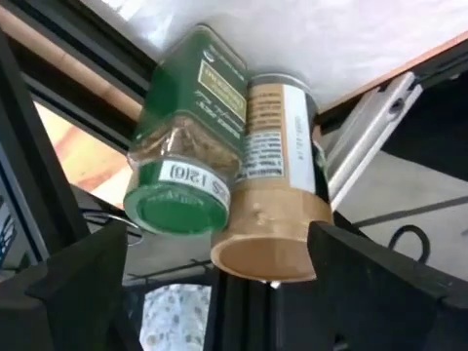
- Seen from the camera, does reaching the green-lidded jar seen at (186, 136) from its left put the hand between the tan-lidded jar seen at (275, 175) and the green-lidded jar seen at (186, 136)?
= no
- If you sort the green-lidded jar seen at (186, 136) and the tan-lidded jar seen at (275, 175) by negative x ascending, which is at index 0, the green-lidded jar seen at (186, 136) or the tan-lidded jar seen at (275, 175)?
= the tan-lidded jar
